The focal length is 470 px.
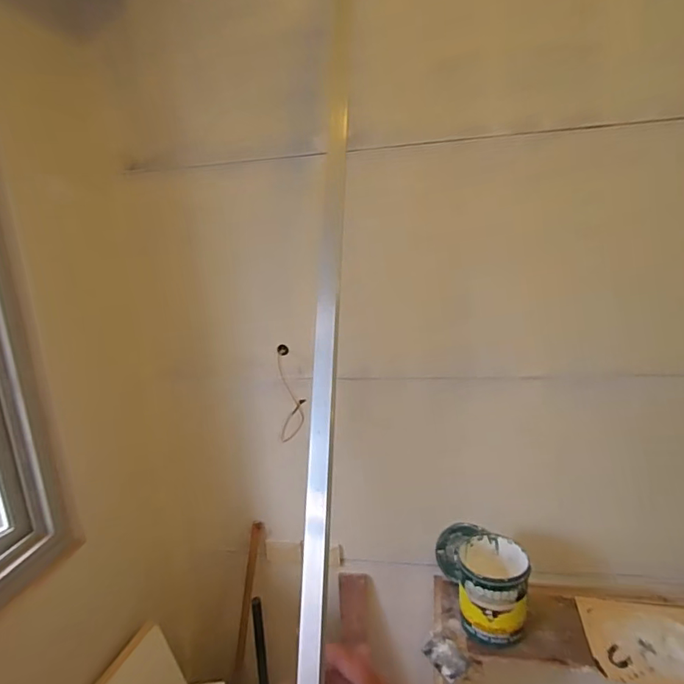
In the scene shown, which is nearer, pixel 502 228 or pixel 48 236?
pixel 48 236

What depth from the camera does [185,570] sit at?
1.521 m

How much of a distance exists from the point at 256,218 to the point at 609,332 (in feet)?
4.309

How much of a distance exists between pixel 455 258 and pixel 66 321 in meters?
1.158

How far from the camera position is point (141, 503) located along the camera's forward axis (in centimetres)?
141.4

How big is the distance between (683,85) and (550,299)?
692 mm

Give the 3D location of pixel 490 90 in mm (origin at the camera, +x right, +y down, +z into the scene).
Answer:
(415, -703, 1317)

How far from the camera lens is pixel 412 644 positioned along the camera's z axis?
151.8 centimetres

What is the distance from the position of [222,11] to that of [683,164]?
1302 millimetres

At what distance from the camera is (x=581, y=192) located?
144.1 cm

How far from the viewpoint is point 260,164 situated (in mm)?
1471

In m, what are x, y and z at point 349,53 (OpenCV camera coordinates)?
(0.020, -0.807, 1.318)

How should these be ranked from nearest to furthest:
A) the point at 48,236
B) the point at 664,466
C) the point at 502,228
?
the point at 48,236 < the point at 502,228 < the point at 664,466

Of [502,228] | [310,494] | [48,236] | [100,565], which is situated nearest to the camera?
[310,494]

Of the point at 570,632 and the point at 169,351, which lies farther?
the point at 169,351

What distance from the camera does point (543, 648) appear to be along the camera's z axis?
1181mm

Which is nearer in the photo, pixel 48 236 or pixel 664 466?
pixel 48 236

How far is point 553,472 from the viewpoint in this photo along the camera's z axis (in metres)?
2.069

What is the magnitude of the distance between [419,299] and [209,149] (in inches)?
31.98

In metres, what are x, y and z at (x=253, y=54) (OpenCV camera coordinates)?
(-0.248, -0.805, 1.319)

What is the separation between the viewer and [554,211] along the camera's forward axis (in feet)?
4.881

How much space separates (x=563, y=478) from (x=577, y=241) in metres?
1.090

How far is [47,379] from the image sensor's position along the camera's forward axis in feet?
3.784
